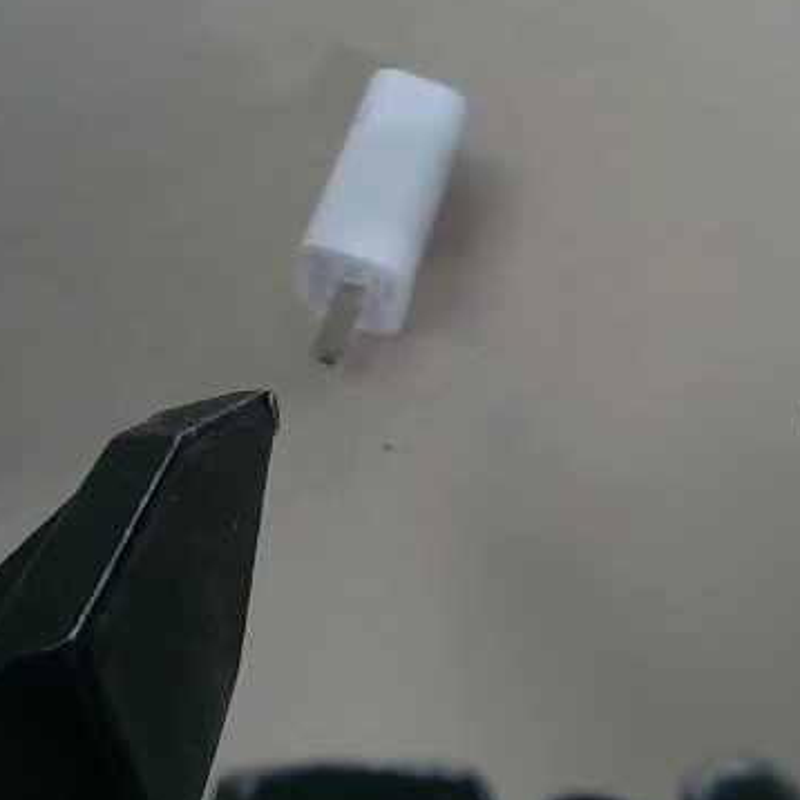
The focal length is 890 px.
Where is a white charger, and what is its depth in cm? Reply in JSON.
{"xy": [365, 240], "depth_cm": 17.0}
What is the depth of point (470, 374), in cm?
18.9
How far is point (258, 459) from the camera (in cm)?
9.5
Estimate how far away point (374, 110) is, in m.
0.18
